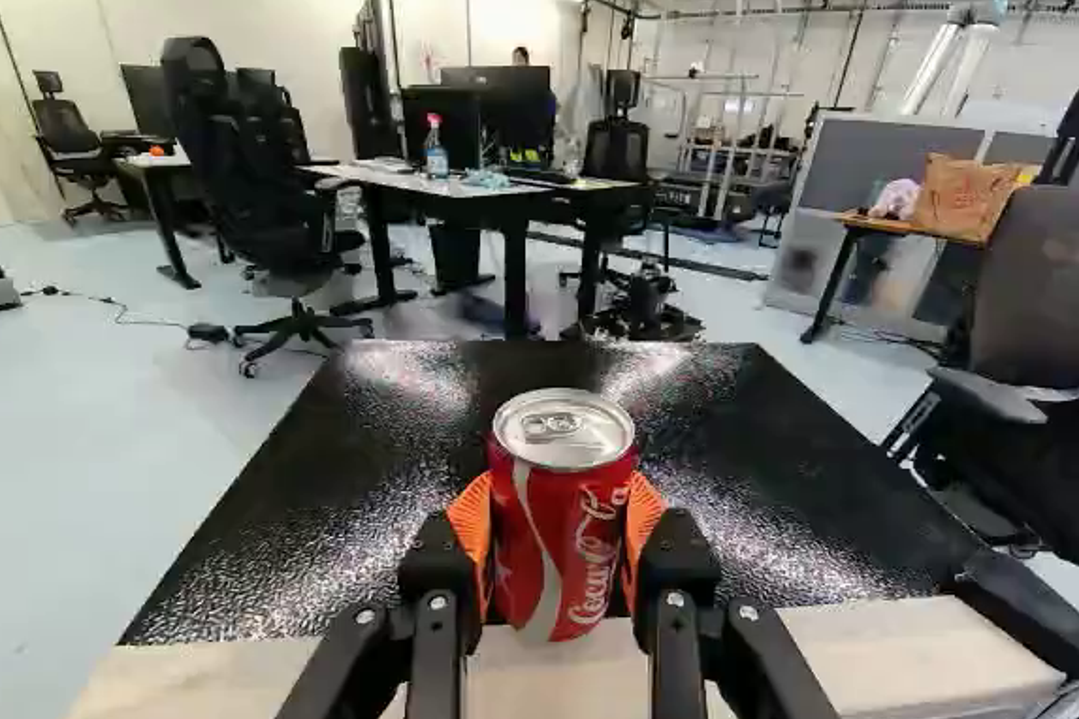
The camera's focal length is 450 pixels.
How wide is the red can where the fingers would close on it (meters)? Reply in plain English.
My estimate is 0.05 m.
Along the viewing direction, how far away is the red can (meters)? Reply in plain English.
Around 0.16 m.
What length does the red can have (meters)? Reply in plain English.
Around 0.11 m long.
